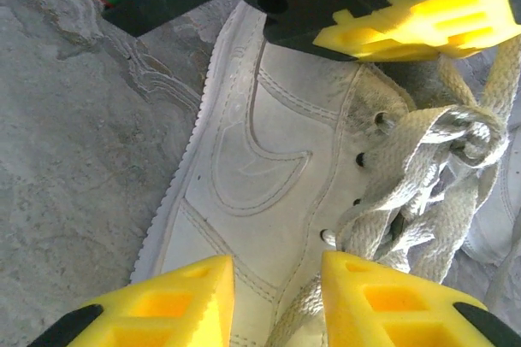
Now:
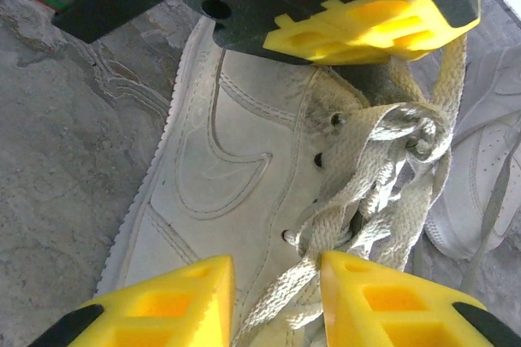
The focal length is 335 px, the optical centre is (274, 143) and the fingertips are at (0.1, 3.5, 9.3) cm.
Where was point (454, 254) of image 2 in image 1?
[481, 258]
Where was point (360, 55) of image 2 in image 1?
[408, 52]
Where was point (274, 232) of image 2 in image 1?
[312, 231]
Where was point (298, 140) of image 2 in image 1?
[339, 139]
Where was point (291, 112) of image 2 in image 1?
[333, 110]
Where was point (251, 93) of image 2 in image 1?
[291, 90]
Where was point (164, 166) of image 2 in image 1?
[199, 161]
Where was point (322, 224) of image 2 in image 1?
[363, 227]
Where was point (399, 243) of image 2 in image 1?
[443, 246]
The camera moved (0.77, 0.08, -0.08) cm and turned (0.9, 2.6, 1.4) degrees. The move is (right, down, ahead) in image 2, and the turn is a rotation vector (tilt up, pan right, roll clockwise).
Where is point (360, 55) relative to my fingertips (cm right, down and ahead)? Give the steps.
In image 1: (408, 52)
Lens distortion: small
Corrected for the turn = (408, 52) rotated by (-0.9, -2.6, -1.4) degrees = (388, 56)
Shift in x = 388 - 360 = 28 px
Pixels from centre = 388 - 274 = 114 px
Depth = (focal length × move right - pixels from centre × move ahead) / shift = (335 × 0.77 - 114 × (-0.08)) / 28 = (257.95 - (-9.12)) / 28 = 267.07 / 28 = 9.5 cm
Right of the camera = (x - centre x) × depth / focal length = (360 - 274) × 9.5 / 335 = 2.4 cm
Down from the camera = (y - centre y) × depth / focal length = (55 - 143) × 9.5 / 335 = -2.5 cm
Offset = (right, down, depth) - fingertips = (2.4, -2.5, 9.5) - (0.1, 3.5, 9.3) = (2.3, -6.0, 0.2) cm
Between the fingers? no
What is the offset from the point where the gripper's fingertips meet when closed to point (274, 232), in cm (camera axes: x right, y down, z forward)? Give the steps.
In image 1: (312, 231)
Lens distortion: small
Corrected for the turn = (312, 231) rotated by (-0.9, -2.6, -1.4) degrees = (299, 235)
Shift in x = 299 - 274 = 25 px
Pixels from centre = 299 - 274 = 25 px
Depth = (focal length × move right - pixels from centre × move ahead) / shift = (335 × 0.77 - 25 × (-0.08)) / 25 = (257.95 - (-2)) / 25 = 259.95 / 25 = 10.4 cm
Right of the camera = (x - centre x) × depth / focal length = (274 - 274) × 10.4 / 335 = 0.0 cm
Down from the camera = (y - centre y) × depth / focal length = (232 - 143) × 10.4 / 335 = 2.8 cm
Offset = (right, down, depth) - fingertips = (0.0, 2.8, 10.4) - (0.1, 3.5, 9.3) = (-0.1, -0.7, 1.1) cm
Between the fingers? maybe
